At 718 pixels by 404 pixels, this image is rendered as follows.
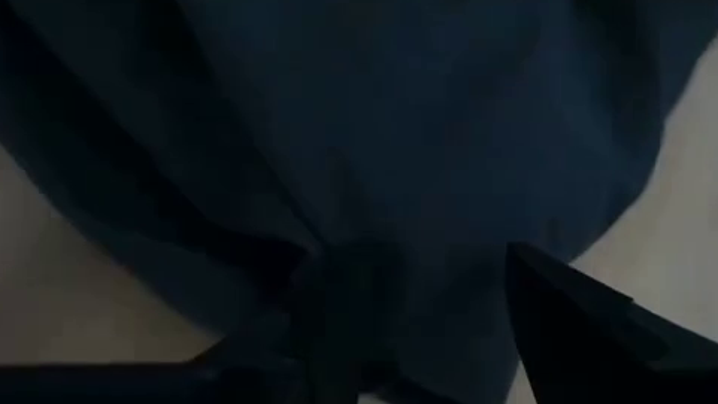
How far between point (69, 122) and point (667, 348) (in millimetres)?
151

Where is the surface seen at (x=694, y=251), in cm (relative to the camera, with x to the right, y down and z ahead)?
(17.2, 2.6, 23.3)

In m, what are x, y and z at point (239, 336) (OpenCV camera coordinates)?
(-0.016, 0.018, 0.067)

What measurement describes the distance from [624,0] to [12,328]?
0.257m

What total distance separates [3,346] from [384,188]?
0.356 feet

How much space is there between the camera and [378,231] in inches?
5.81

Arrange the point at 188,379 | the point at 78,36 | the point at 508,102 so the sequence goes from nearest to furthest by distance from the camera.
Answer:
1. the point at 188,379
2. the point at 78,36
3. the point at 508,102

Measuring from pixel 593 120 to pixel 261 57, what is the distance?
0.144m

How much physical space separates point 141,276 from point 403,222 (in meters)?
0.077

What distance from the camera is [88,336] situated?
0.457ft

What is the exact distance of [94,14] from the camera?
140 mm

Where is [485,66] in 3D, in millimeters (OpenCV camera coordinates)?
(49, -53, 182)

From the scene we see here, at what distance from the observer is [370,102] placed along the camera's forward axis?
0.156 m

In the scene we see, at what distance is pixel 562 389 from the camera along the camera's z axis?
0.253 feet

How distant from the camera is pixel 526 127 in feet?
0.597

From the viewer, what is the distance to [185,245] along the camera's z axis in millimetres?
143

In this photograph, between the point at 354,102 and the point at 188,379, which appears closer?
the point at 188,379

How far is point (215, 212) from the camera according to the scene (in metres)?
0.139

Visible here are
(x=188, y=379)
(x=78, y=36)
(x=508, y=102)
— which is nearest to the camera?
(x=188, y=379)

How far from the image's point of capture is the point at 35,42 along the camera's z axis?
0.139 m

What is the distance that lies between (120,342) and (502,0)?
0.184 meters

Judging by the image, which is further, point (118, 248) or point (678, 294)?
point (678, 294)

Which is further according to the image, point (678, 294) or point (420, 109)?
point (678, 294)
